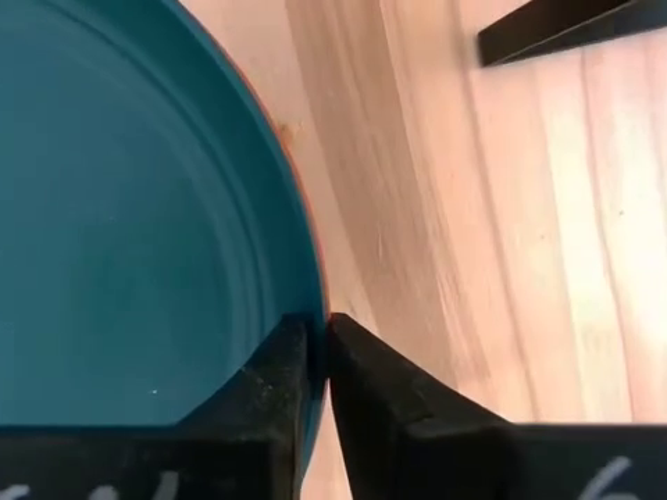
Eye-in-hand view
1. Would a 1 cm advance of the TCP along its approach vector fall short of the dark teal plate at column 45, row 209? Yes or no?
Yes
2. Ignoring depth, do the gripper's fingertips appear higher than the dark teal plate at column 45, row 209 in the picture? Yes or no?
No.
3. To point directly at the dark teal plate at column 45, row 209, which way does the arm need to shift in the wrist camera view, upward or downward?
In the gripper's camera frame, the direction toward the dark teal plate at column 45, row 209 is up.
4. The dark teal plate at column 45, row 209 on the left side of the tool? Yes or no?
Yes
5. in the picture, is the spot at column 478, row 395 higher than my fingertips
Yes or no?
No.
